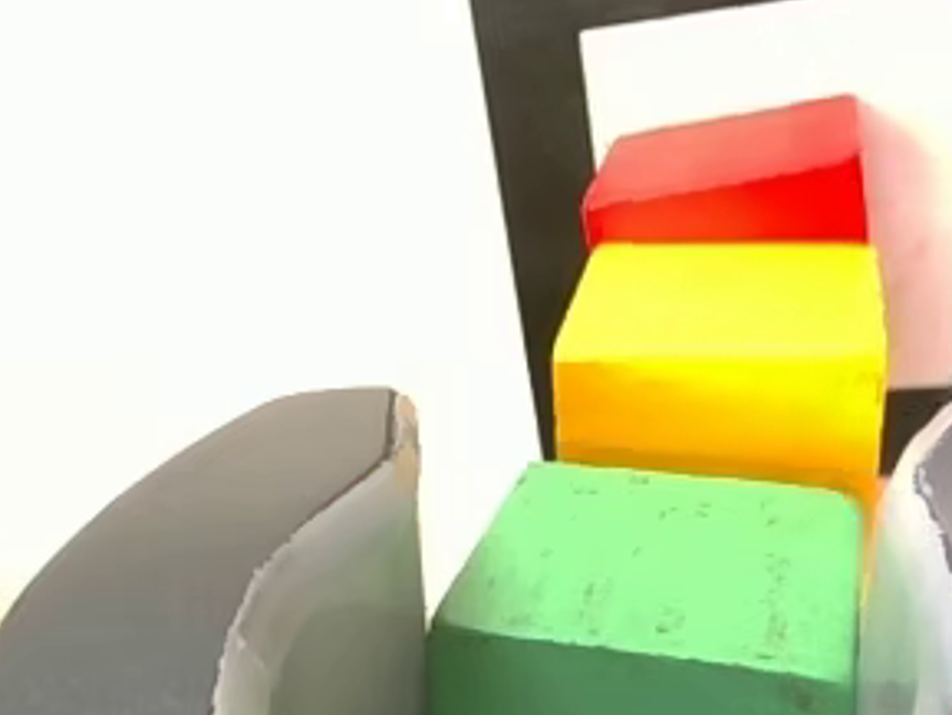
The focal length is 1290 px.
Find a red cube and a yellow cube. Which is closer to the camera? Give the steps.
Red cube: at (775, 172), depth: about 18.6 cm
Yellow cube: at (703, 357), depth: about 15.9 cm
Depths: 15.9 < 18.6
Answer: yellow cube
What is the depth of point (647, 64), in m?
0.220
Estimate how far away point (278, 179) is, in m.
0.248
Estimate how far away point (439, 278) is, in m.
0.250
